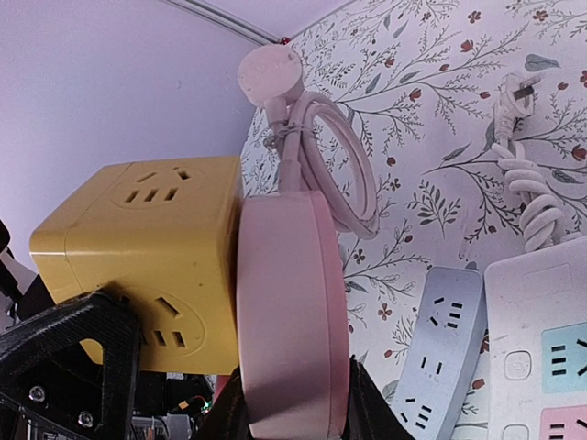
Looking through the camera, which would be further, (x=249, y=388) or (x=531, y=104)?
(x=531, y=104)

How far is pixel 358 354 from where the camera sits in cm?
25.8

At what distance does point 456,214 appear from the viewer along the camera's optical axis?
0.22 meters

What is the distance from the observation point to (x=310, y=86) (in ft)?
1.55

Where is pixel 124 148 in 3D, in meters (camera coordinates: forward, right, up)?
(0.581, -0.360, 0.147)

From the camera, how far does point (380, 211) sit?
11.28 inches

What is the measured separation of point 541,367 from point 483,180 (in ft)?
0.46

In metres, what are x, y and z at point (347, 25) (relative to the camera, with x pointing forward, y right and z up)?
(0.430, 0.083, 0.308)

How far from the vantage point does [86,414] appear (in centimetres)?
8.5

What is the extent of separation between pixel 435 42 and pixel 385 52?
77 millimetres

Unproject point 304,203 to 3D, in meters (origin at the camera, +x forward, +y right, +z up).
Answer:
(0.095, 0.003, 0.005)

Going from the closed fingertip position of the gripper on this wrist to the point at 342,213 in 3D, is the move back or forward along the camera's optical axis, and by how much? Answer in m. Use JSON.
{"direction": "forward", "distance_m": 0.063}

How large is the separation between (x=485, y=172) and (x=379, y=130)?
137mm

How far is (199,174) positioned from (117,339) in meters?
0.06

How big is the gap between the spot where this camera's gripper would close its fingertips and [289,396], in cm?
2.2

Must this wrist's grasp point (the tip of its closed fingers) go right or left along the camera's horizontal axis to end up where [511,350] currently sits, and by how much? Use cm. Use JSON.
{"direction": "right", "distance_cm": 11.6}

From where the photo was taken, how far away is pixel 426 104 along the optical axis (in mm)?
267

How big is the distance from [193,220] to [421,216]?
21.4cm

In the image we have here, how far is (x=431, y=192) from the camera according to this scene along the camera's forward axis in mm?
242

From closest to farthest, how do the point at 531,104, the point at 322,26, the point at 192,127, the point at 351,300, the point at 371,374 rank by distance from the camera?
1. the point at 531,104
2. the point at 371,374
3. the point at 351,300
4. the point at 322,26
5. the point at 192,127

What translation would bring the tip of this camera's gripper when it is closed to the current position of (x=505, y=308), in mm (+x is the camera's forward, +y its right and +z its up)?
(49, 116, 2)

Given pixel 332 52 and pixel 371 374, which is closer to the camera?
pixel 371 374

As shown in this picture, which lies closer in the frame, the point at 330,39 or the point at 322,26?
the point at 330,39

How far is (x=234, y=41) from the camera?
0.67m

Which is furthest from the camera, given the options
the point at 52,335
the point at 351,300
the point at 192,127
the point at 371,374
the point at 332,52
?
the point at 192,127

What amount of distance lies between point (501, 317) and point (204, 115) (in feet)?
2.21

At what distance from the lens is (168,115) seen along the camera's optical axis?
24.43 inches
